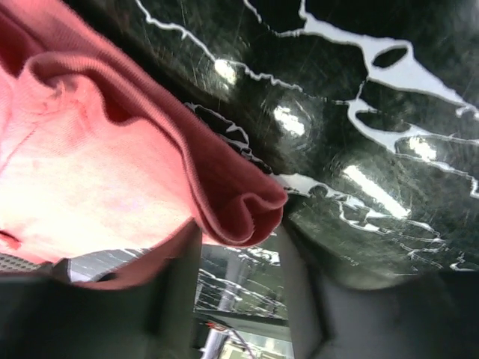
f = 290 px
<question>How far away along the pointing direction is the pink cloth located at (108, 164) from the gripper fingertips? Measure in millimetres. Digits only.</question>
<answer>12</answer>
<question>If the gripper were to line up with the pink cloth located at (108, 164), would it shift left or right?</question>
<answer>left</answer>
